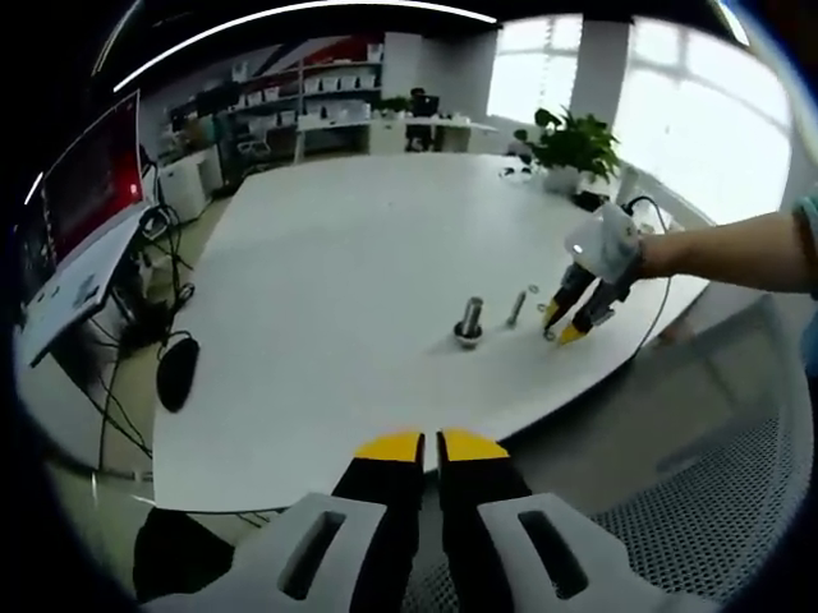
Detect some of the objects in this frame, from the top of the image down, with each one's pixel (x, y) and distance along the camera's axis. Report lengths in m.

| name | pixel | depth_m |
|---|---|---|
| green potted plant | [391, 106] | 2.585 |
| black monitor | [422, 106] | 2.902 |
| white cabinet | [385, 137] | 2.453 |
| white cabinet | [481, 141] | 3.022 |
| green potted plant | [569, 146] | 0.749 |
| small metal bolt | [469, 325] | 0.322 |

